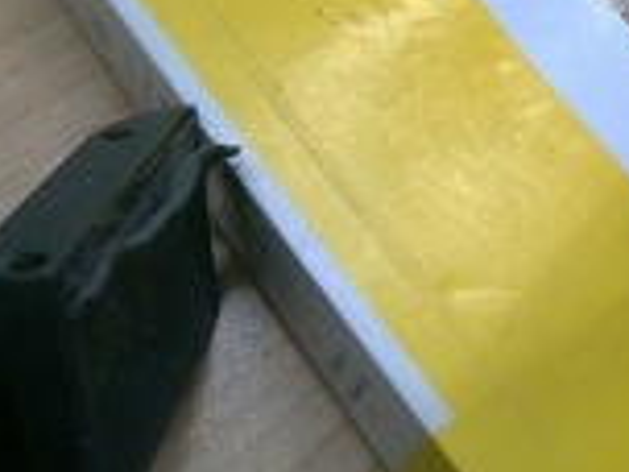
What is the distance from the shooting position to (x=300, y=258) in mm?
95

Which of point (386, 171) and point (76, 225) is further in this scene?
point (386, 171)

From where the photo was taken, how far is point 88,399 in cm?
6.8

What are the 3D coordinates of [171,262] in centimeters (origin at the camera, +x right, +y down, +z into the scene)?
(-1.2, 0.2, 8.1)

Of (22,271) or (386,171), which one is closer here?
(22,271)

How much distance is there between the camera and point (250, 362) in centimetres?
10.5

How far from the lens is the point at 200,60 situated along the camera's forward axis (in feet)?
0.340

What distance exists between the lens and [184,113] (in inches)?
3.67

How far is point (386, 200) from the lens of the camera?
9.9 cm

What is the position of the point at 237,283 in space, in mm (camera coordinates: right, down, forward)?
(-9, 5, 109)

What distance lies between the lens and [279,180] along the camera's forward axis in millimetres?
98

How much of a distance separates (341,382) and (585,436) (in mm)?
27

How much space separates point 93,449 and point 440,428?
0.114ft

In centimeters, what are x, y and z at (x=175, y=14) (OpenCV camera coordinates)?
(-1.6, -2.6, 10.6)

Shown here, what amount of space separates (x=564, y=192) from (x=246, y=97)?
3.8cm

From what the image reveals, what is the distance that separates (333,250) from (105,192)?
2.8 centimetres

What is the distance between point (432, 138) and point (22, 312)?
0.052 metres

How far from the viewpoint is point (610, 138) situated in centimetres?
10.6

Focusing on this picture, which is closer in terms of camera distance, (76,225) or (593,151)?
(76,225)

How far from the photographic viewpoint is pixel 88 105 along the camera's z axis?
0.385 feet
